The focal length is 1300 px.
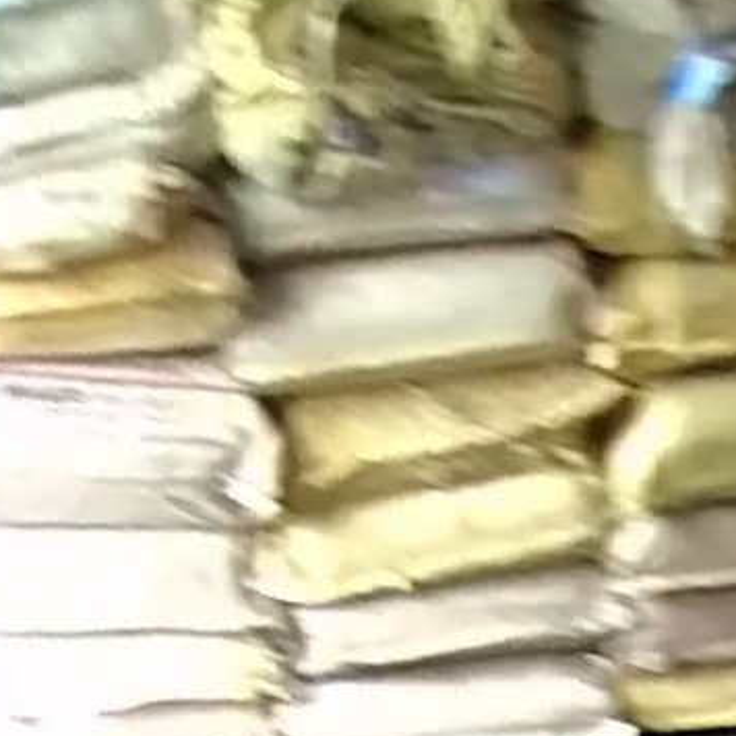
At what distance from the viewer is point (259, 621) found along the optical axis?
1.528 meters

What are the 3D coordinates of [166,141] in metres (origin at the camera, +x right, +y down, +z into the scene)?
(-0.197, -0.221, 1.315)

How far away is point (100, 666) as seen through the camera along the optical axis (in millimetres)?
1533

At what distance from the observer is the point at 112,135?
1.280 metres

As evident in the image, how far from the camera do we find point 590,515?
1479 millimetres

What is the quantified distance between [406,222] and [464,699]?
0.585m

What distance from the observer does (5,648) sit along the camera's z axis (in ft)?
4.930

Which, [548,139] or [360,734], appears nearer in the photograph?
[548,139]

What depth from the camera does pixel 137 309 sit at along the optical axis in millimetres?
1368

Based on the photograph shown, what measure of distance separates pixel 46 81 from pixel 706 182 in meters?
0.657

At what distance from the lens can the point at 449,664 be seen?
60.69 inches

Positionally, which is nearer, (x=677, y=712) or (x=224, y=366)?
(x=224, y=366)

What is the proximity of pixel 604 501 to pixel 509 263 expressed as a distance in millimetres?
299

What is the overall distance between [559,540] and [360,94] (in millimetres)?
566

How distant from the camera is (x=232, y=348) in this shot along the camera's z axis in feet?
4.638

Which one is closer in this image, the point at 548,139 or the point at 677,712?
the point at 548,139

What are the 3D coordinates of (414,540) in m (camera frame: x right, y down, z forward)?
(0.054, 0.201, 1.495)

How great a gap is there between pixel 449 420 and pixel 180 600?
1.241 ft

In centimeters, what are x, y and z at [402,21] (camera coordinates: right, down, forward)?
(3.3, -31.7, 122.2)

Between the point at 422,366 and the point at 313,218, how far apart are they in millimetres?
213

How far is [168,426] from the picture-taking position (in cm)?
140.1
